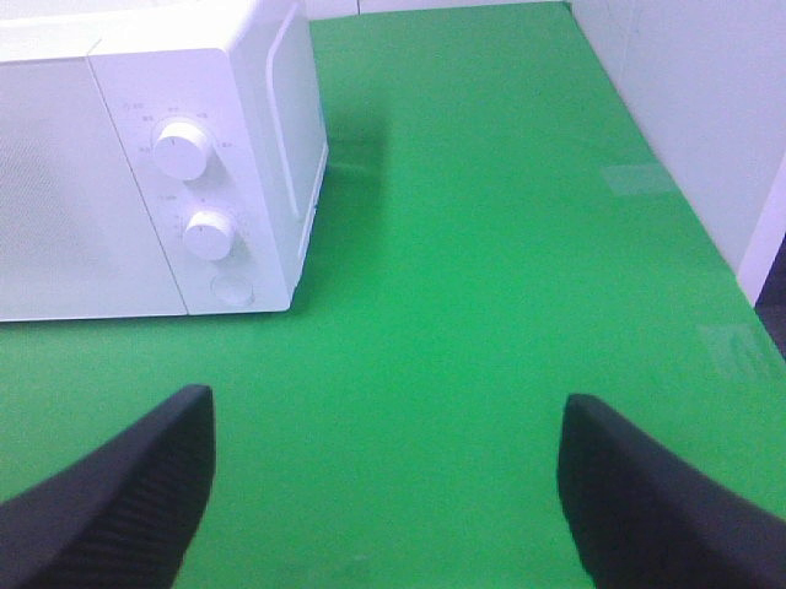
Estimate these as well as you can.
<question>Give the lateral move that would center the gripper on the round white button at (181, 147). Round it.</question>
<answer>Left 5in</answer>
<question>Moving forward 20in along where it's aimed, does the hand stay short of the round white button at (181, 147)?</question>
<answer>No</answer>
